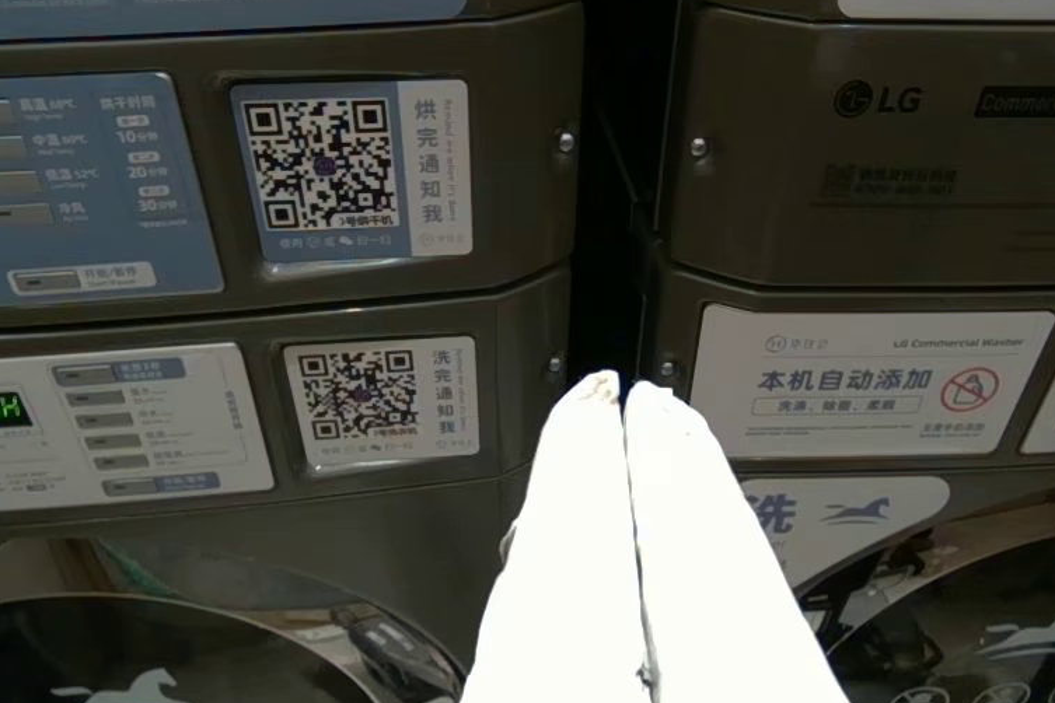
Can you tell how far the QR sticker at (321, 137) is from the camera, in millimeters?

It's roughly 406 mm from the lens.

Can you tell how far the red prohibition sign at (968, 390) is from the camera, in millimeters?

It's roughly 539 mm from the lens.

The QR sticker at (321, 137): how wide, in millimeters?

62 mm, roughly.

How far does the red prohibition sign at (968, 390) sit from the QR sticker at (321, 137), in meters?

Looks like 0.389 m.

